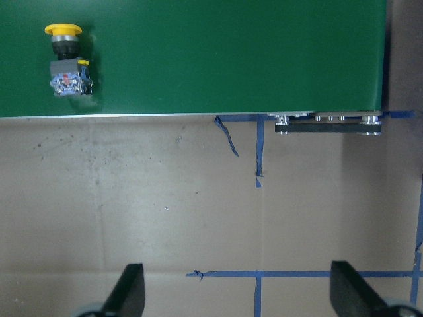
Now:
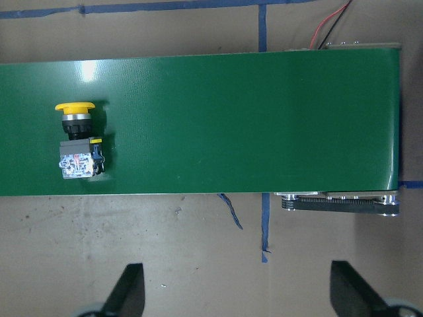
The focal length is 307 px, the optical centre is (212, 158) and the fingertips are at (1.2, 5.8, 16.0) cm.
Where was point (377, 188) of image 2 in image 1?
[361, 107]
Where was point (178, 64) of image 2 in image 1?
out of view
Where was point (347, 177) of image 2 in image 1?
[334, 98]
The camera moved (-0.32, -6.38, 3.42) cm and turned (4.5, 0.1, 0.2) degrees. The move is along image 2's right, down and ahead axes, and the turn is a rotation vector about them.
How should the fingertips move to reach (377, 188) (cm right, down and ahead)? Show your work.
Same point in image 1: (361, 107)
Lens distortion: small
Corrected for the turn = (361, 107) rotated by (-4.5, -0.1, -0.2) degrees = (359, 131)
Disparity in y = 131 − 188 = -57 px
Pixels from centre = 131 − 158 = -27 px
Depth = (focal length × move down − pixels from centre × move ahead) ÷ disparity = (307 × (-6.38) − (-27) × 3.42) ÷ (-57) = (-1958.66 − (-92.34)) ÷ (-57) = -1866.32 ÷ (-57) = 32.7 cm
Right of the camera = (x − centre x) × depth ÷ focal length = (377 − 212) × 32.7 ÷ 307 = 17.6 cm
Down from the camera = (y − centre y) × depth ÷ focal length = (188 − 158) × 32.7 ÷ 307 = 3.2 cm
From the fingertips = (right, down, depth) − fingertips = (17.6, 3.2, 32.7) − (1.2, 5.8, 16.0) = (16.4, -2.6, 16.7) cm
If I closed now, would that point be between the fingertips? no
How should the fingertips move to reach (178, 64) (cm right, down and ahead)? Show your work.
Same point in image 1: out of view, so can't triangulate
Depth by eye ≈ 33.4 cm
Right of the camera = (x − centre x) × depth ÷ focal length = (178 − 212) × 33.4 ÷ 307 = -3.7 cm
Down from the camera = (y − centre y) × depth ÷ focal length = (64 − 158) × 33.4 ÷ 307 = -10.2 cm
From the fingertips = (right, down, depth) − fingertips = (-3.7, -10.2, 33.4) − (1.2, 5.8, 16.0) = (-4.9, -16.0, 17.4) cm
If I closed now, would that point be between the fingertips? no
